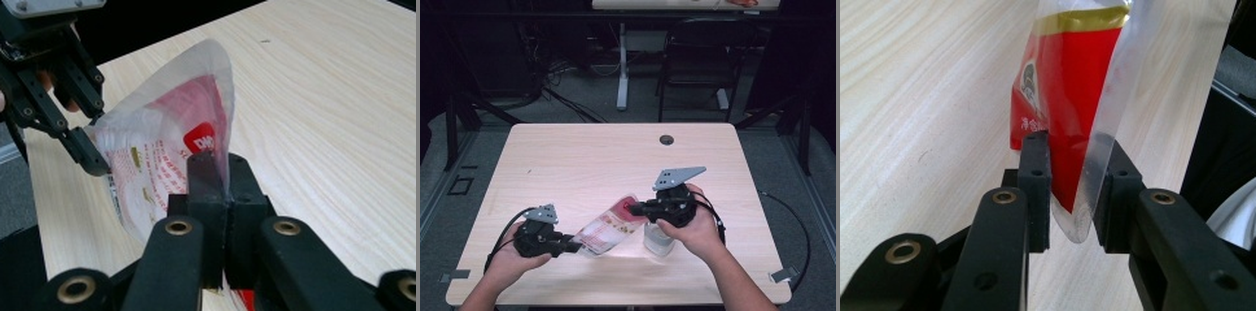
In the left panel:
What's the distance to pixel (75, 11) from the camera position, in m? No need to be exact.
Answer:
That's 0.20 m.
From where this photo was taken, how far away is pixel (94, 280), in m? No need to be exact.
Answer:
Roughly 0.06 m from the viewpoint.
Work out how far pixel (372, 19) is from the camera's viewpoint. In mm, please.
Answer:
Close to 499 mm.
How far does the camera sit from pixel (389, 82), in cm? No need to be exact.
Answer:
About 41 cm.
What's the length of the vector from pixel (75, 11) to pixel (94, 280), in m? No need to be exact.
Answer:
Straight line: 0.19 m.
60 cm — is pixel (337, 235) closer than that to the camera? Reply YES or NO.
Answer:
YES
